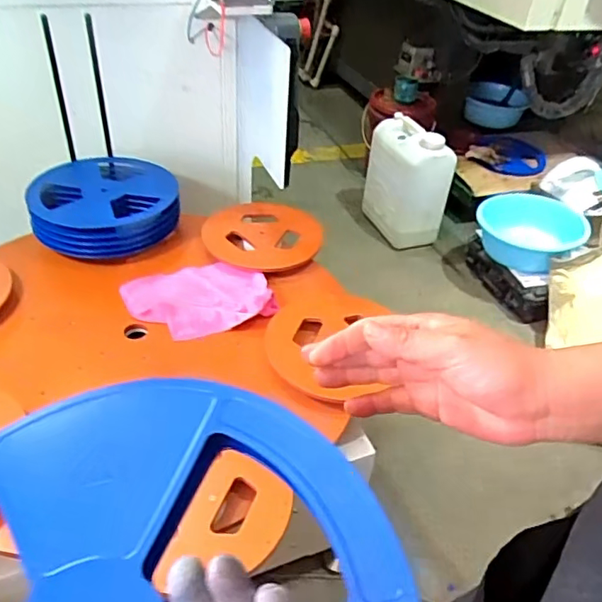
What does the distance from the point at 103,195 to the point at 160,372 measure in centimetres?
46.3

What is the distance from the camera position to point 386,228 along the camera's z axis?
2.148 metres

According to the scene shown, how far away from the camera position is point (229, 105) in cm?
141.2

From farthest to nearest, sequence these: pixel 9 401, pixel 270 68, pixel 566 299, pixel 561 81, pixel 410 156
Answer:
pixel 561 81, pixel 410 156, pixel 566 299, pixel 270 68, pixel 9 401

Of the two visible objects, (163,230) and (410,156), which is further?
(410,156)

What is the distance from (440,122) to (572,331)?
39.61 inches

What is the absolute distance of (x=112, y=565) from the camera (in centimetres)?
29.8

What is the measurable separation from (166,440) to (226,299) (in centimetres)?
76.1

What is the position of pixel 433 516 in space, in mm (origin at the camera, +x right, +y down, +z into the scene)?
(297, 482, 1262)

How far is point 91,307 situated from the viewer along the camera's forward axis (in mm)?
1115

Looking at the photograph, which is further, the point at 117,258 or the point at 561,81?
the point at 561,81

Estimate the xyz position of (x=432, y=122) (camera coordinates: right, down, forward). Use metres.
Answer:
(0.503, -0.685, 2.163)

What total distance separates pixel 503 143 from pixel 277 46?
144.9cm

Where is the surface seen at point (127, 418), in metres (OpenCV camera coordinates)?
(-0.114, 0.077, 0.371)

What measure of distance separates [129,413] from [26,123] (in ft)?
4.024

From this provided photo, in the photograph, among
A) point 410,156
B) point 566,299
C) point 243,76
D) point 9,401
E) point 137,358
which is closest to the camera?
point 9,401

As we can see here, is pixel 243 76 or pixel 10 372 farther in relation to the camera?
pixel 243 76

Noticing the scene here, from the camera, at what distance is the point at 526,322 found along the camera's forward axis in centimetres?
182.4

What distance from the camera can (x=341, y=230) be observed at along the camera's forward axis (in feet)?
7.043

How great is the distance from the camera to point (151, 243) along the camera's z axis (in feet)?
4.031

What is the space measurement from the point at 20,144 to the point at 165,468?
1299mm

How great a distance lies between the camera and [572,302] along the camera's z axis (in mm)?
1661

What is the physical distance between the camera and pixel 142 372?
99.6 cm
